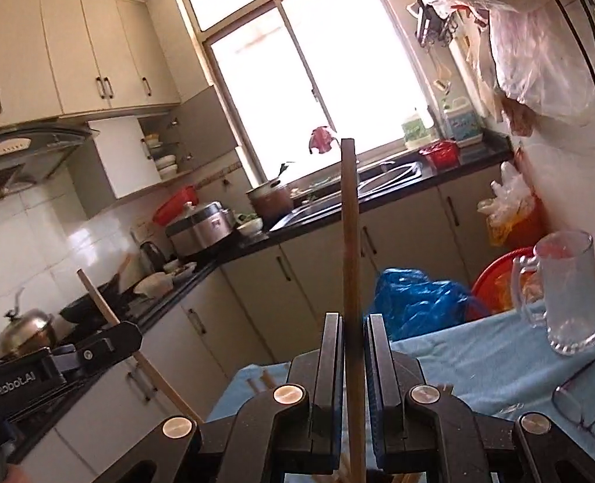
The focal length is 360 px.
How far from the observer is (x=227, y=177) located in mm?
2169

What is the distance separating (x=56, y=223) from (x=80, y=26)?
3.351 ft

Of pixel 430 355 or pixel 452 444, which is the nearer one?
pixel 452 444

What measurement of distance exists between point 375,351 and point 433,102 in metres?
1.833

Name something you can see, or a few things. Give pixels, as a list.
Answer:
- clear glass mug (565, 301)

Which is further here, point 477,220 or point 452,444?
point 477,220

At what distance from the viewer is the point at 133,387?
42.52 inches

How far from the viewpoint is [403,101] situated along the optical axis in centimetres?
180.6

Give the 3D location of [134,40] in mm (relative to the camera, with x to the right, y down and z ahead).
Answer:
(-1046, -1198, 1777)

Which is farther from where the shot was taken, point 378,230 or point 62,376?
point 378,230

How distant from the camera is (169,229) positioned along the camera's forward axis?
69.44 inches

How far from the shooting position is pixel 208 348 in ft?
4.904

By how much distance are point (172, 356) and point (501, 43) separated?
1.414 meters

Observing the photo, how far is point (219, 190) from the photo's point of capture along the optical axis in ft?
7.252

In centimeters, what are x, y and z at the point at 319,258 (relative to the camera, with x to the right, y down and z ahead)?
(9.8, 7.6, 157.6)

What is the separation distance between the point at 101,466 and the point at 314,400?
1.183 m

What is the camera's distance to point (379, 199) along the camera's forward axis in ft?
4.616

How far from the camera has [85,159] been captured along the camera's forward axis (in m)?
1.550
